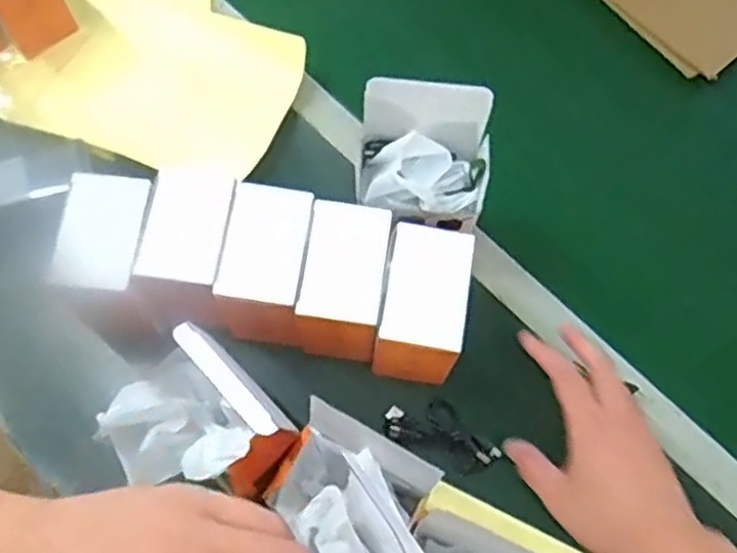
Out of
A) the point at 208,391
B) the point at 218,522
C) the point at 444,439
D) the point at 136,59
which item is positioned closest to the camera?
the point at 218,522

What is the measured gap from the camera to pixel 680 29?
0.778 m

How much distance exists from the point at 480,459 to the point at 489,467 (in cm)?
1.0

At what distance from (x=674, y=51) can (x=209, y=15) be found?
492mm

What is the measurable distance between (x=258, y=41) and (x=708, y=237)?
586 millimetres

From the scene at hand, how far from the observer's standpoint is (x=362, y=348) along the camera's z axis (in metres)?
0.606

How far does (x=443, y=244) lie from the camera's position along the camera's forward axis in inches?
22.63

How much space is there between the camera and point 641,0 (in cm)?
79.8

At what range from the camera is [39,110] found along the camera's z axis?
71.4 centimetres

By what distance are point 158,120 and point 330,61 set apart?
26.07 inches

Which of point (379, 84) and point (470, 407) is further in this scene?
point (470, 407)

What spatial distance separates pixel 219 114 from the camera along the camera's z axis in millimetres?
724

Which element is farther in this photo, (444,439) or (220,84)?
(220,84)

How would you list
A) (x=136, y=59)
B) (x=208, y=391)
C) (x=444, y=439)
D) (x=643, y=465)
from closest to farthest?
(x=643, y=465) < (x=208, y=391) < (x=444, y=439) < (x=136, y=59)

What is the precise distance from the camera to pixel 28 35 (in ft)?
2.447

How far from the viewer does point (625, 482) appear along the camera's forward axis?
0.466 m

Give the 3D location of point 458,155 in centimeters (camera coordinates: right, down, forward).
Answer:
(7.3, -9.9, 59.5)

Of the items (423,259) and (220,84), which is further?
(220,84)

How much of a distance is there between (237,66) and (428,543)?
0.479m

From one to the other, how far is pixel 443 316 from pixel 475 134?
149 mm

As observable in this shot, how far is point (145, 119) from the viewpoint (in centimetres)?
71.9

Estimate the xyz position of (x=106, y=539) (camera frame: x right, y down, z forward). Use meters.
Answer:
(-0.086, 0.087, 0.240)

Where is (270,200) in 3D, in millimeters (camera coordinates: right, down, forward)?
(-78, -61, 578)
